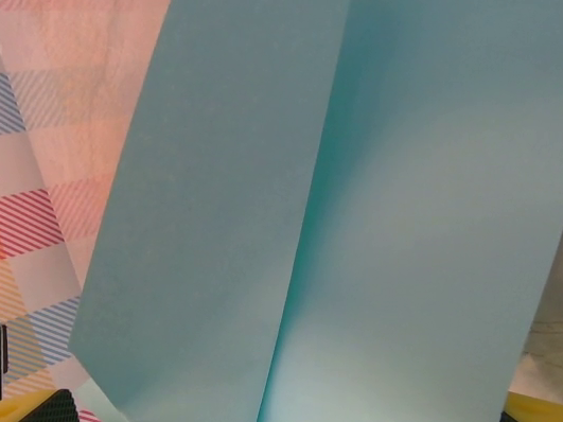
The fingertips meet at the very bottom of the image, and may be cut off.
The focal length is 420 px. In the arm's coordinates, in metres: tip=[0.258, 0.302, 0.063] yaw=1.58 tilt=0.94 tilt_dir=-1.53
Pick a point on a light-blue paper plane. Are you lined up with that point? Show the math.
Light-blue paper plane: at (342, 358)
Going straight down, the gripper lands at: (412, 319)
Error right in the image ≈ 0.007 m (measured parallel to the ground, though from here the point appears left of the landing spot)
Error up in the image ≈ 0.011 m (measured parallel to the ground, though from here the point appears below the landing spot)
Image right, in the arm's axes = (cos(yaw), sin(yaw)) = (cos(1.58), sin(1.58)) = (-0.009, 1.000)
Image up, in the arm's axes = (-sin(yaw), cos(yaw)) = (-1.000, -0.009)
Move = error right * image right + error up * image up = 0.007 * (-0.009, 1.000) + 0.011 * (-1.000, -0.009) = (-0.011, 0.007) m
Target = tip + move = (0.258, 0.302) + (-0.011, 0.007) = (0.247, 0.309) m
Length of the move = sqrt((-0.011)^2 + 0.007^2) = 0.013 m
Lined up (within 0.02 m)? 0.013 < 0.02, so yes
